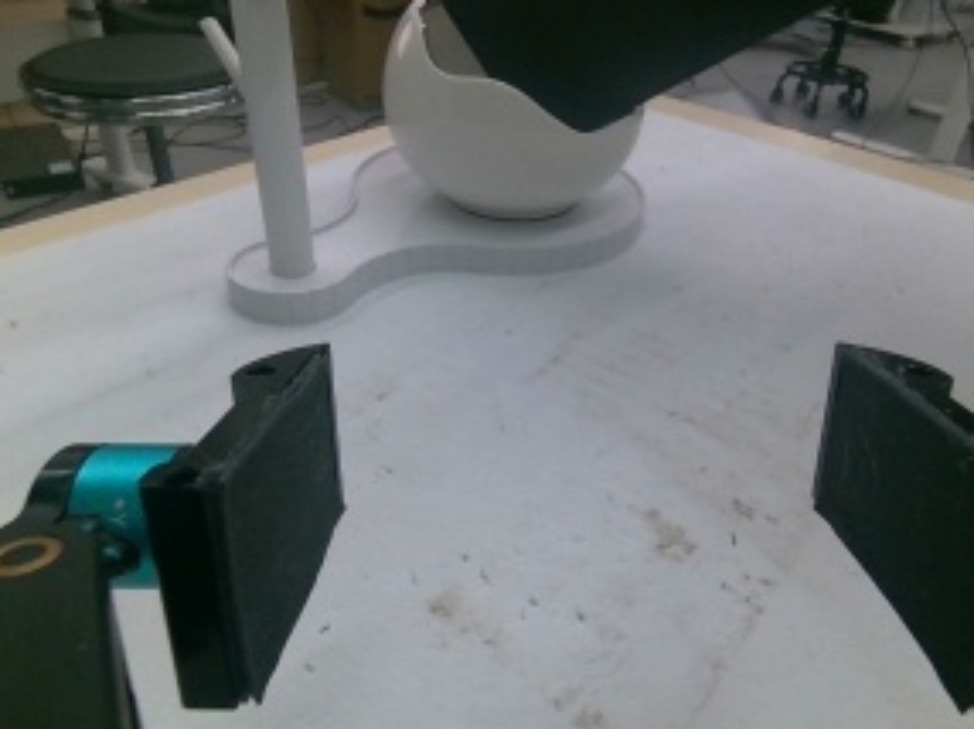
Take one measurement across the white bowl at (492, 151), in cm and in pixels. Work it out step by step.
Physical span ≈ 11.8 cm
Edges: (388, 60), (598, 186)
Span in the image = √((598 − 388)² + (186 − 60)²) = 245 px
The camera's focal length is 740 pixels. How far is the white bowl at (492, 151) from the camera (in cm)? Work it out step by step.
Depth = focal length × physical span / span in the image = 740 × 11.8 / 245 = 35.6 cm
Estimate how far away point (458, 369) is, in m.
0.304
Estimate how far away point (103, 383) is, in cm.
28.2
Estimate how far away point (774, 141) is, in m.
0.639
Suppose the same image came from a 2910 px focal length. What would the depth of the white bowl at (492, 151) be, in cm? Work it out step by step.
Depth = focal length × physical span / span in the image = 2910 × 11.8 / 245 = 140.2 cm
